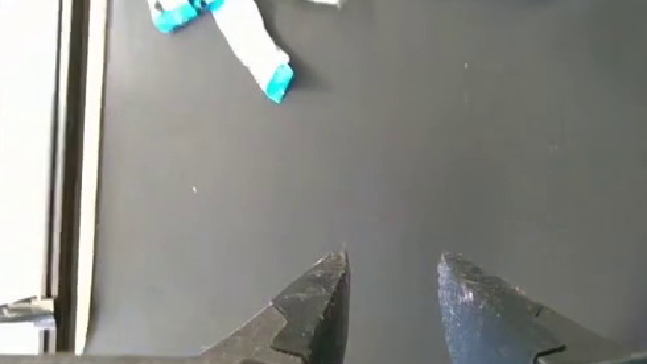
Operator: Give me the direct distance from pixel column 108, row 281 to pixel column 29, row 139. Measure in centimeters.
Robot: 14.4 cm
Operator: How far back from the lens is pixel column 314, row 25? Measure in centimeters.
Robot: 31.8 cm
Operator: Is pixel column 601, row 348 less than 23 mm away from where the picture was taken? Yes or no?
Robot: no
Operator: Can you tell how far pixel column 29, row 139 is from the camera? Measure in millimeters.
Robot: 397 mm
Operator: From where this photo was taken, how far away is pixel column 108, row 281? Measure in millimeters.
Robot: 380 mm
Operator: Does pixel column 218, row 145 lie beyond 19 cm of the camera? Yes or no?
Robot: yes
